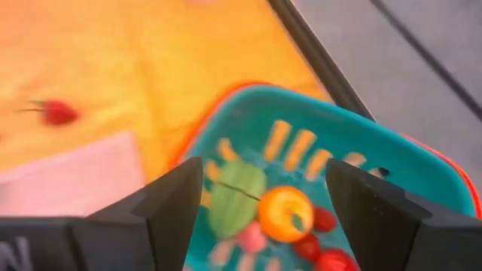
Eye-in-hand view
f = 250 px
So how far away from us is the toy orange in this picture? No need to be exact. Around 0.23 m
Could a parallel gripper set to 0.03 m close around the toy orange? Nope
